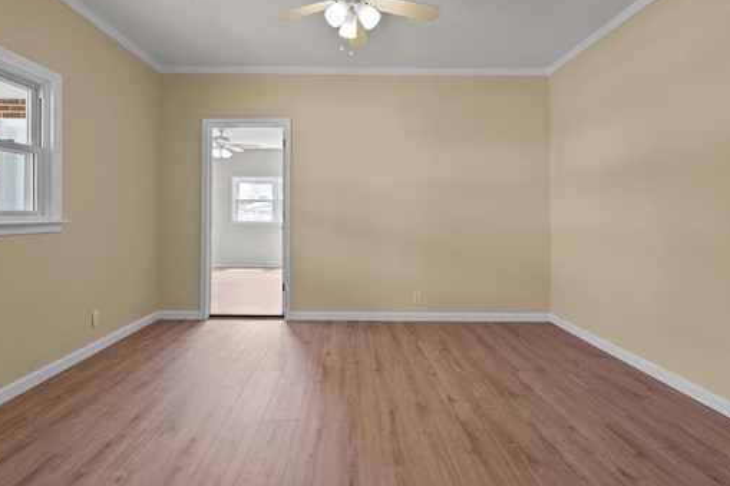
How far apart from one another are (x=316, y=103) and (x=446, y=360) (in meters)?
2.79

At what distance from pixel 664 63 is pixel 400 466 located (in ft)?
9.87

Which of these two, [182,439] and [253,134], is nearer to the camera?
[182,439]

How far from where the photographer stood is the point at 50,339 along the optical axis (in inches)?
100

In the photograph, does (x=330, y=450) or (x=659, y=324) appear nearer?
(x=330, y=450)

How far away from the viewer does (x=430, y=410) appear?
7.52ft

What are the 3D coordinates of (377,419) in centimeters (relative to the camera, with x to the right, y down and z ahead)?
(6, 96, 218)

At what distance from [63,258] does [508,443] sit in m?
3.03

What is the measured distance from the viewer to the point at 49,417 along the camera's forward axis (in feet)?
6.83

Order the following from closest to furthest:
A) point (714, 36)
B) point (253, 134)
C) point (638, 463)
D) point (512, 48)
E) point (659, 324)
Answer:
point (638, 463) < point (714, 36) < point (659, 324) < point (512, 48) < point (253, 134)

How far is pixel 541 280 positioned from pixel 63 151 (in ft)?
14.6

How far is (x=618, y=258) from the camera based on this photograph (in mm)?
3167

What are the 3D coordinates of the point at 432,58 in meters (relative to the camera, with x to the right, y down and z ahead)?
(0.65, -1.82, 3.67)

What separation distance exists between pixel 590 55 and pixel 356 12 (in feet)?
7.61

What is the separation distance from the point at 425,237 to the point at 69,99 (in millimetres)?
3295

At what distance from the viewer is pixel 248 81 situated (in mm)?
3906

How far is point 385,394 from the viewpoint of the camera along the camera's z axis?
2.47m

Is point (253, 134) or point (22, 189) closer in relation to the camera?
point (22, 189)

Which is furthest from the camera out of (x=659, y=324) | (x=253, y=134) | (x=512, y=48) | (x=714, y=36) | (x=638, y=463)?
(x=253, y=134)

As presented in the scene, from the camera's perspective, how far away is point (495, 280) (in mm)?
4187

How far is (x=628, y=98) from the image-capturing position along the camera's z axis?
2.98 meters

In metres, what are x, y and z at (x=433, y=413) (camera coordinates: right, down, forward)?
(0.38, 0.96, 2.26)

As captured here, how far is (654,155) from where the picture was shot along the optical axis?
9.06ft
